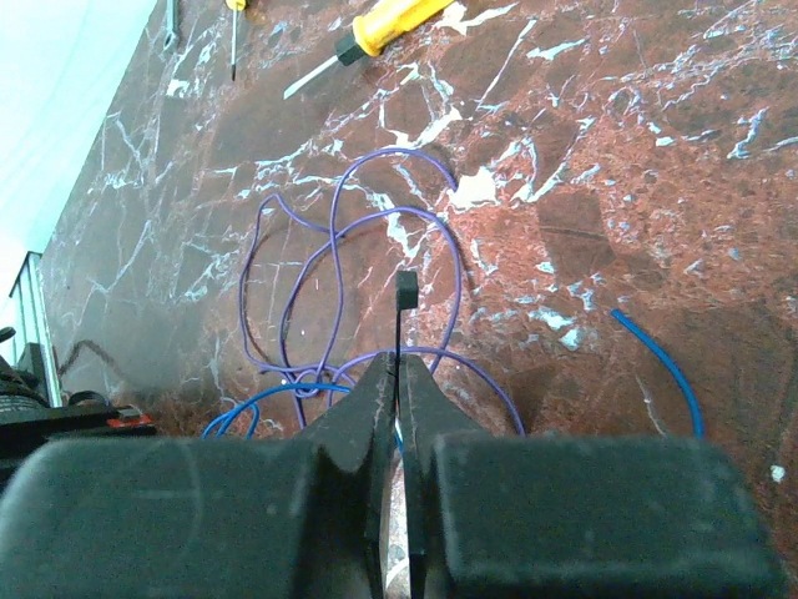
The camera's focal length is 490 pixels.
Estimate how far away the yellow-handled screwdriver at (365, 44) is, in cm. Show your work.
Actual size: about 1.6 cm
Edges: (352, 26), (373, 55)
Size in the image = sqrt((373 - 352)^2 + (55 - 26)^2) = 36 px
Depth = focal length * actual size / size in the image = 490 * 1.6 / 36 = 21.8 cm
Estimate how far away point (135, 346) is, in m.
0.354
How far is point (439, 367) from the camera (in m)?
0.173
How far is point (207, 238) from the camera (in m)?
0.319
